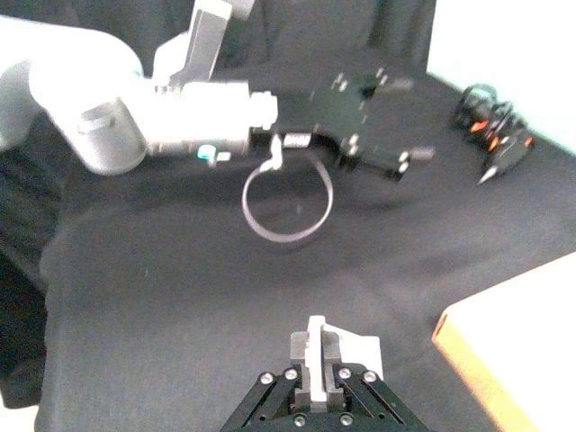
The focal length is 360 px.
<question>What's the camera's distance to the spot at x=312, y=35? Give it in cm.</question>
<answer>76.2 cm.</answer>
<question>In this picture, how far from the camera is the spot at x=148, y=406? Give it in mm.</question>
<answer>242 mm.</answer>
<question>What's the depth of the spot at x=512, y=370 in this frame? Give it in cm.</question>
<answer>21.7 cm.</answer>
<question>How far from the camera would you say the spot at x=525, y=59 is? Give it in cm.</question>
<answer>74.0 cm.</answer>
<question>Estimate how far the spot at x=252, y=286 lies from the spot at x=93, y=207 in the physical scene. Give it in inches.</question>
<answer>8.6 in.</answer>
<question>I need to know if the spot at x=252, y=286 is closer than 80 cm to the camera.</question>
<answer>Yes.</answer>
